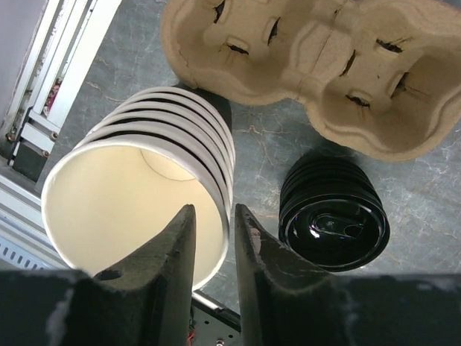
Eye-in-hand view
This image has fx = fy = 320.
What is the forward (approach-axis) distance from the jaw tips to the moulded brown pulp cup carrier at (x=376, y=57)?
14.5cm

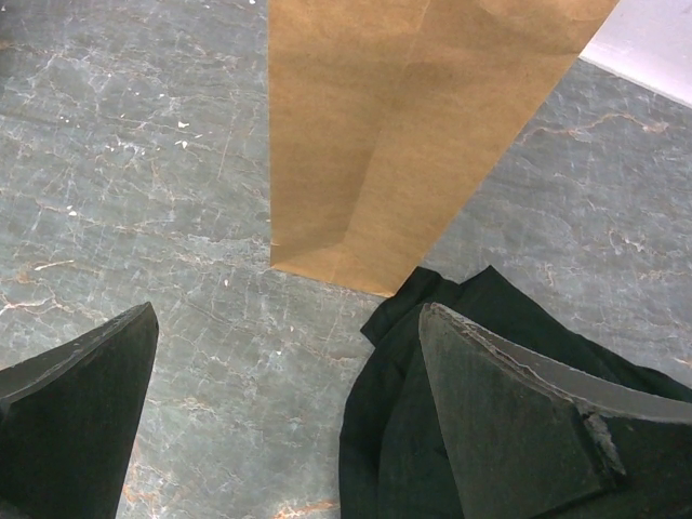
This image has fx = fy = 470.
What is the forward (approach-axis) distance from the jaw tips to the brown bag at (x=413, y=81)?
11.0cm

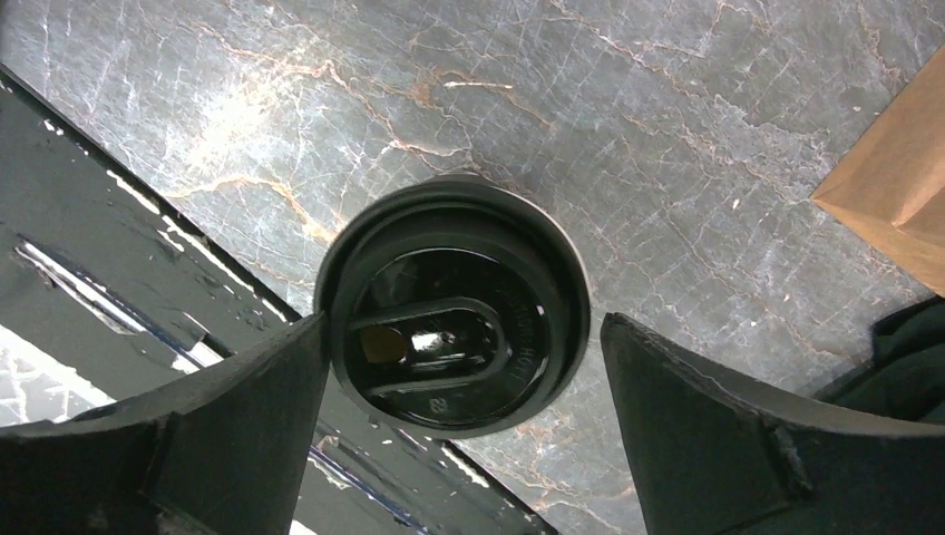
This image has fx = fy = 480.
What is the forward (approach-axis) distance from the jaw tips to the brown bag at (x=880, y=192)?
9.2cm

